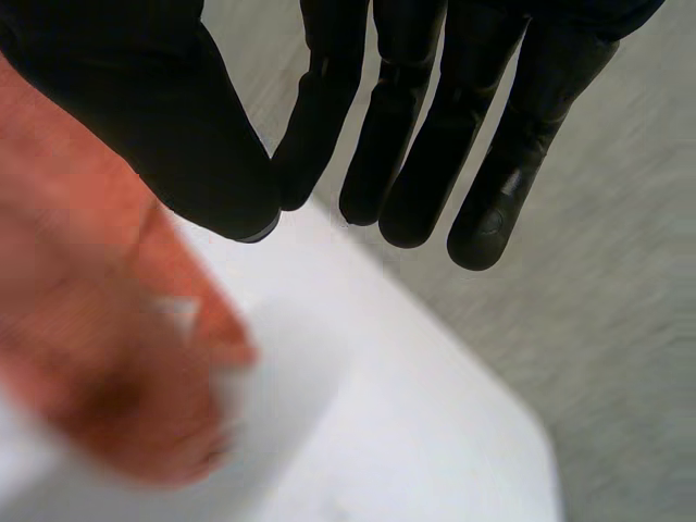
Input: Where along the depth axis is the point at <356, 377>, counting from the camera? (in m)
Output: I'd say 0.413 m.
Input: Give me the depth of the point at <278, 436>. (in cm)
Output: Around 30.4 cm.
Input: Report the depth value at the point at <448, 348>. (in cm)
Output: Roughly 61.0 cm from the viewpoint.
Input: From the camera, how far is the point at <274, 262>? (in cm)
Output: That's 46.5 cm.
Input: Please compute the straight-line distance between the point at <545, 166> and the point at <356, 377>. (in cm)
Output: ~35.9 cm
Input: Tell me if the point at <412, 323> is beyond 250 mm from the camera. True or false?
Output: true
